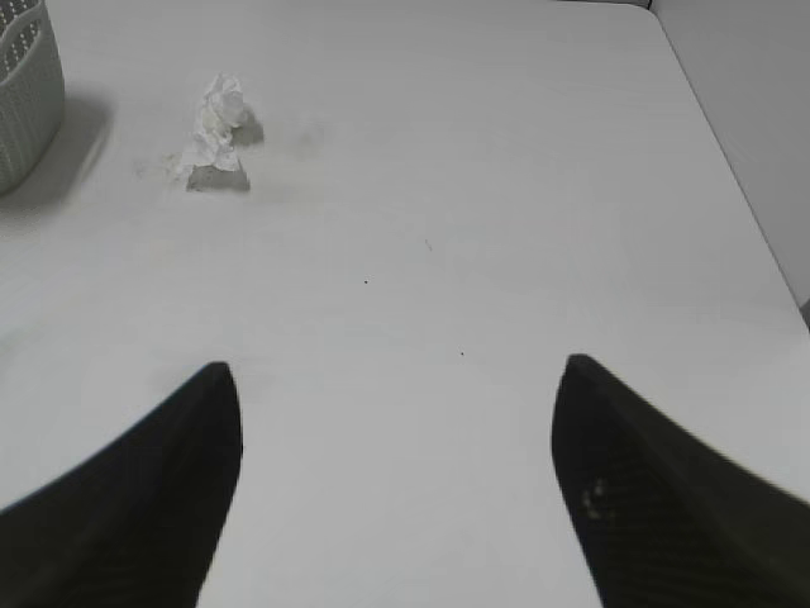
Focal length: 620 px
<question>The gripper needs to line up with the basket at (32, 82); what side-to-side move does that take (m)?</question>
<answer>0.239 m left</answer>
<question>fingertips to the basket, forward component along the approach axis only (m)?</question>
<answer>About 0.341 m</answer>
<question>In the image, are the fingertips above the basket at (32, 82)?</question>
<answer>No</answer>
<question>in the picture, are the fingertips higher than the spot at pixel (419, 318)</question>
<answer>No</answer>
